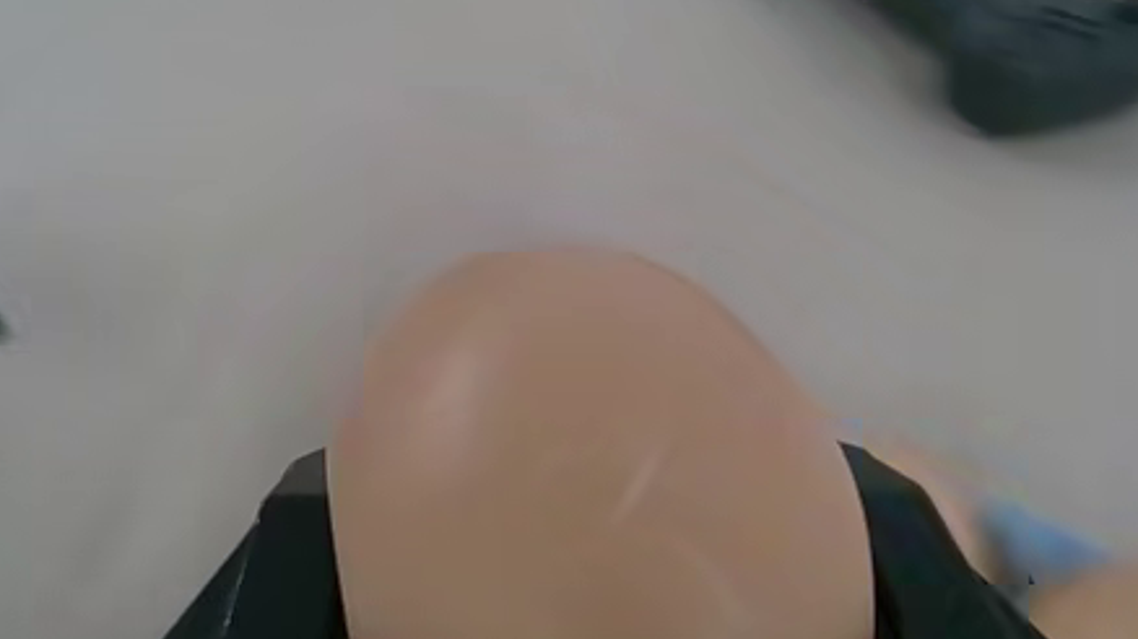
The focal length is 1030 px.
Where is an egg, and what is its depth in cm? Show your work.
Location: (601, 544)
Edges: (346, 616), (868, 564)
Apparent size = √((868 − 346)² + (616 − 564)²) = 525 px
Actual size ≈ 3.4 cm
Distance from the camera = focal length × actual size ÷ apparent size = 1030 × 3.4 ÷ 525 = 6.7 cm
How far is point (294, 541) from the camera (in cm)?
7.1
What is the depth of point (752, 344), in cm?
7.8
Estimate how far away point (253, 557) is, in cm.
6.9
